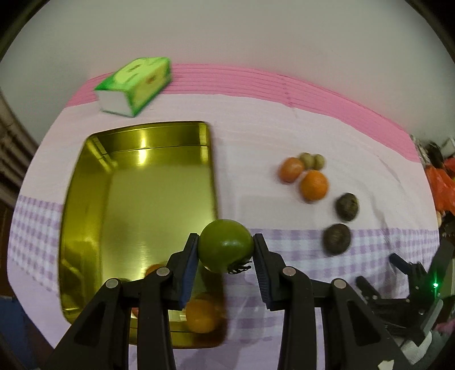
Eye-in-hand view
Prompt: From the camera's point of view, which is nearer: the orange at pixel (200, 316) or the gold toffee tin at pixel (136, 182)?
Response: The orange is closer.

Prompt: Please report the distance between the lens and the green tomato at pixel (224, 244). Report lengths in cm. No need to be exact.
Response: Around 10 centimetres.

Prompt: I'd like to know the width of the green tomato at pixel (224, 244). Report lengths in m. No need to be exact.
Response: About 0.03 metres.

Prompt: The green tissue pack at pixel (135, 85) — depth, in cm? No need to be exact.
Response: About 22 centimetres from the camera.

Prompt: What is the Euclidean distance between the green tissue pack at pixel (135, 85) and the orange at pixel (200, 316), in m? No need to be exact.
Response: Straight line: 0.33 metres.

